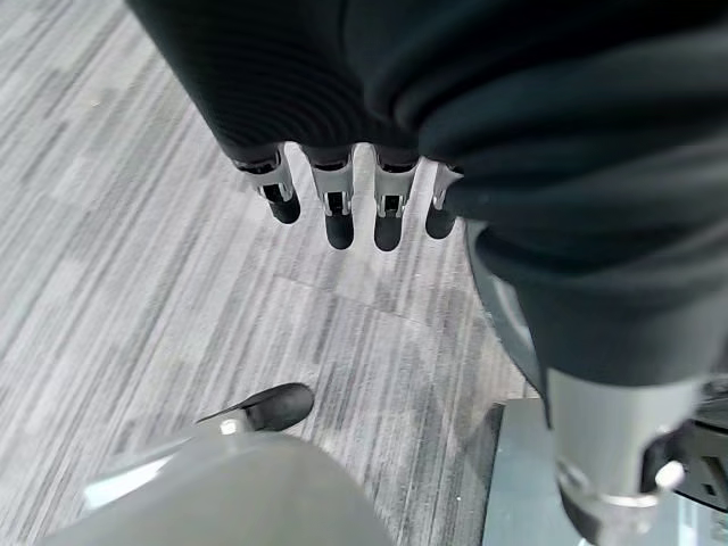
- Need the camera-distance difference: pixel (257, 421) minus pixel (705, 332). Give it in mm.
= 442
- Check whether the distance from the camera to pixel (637, 47) exceeds 30 mm.
= Yes
- Say the depth of pixel (626, 446). Give it in mm.
= 70
- Compute the depth of pixel (151, 65) in camera coordinates. Give it in mm.
= 643
- Camera-to-pixel (188, 416) range? Give it in mm.
= 506
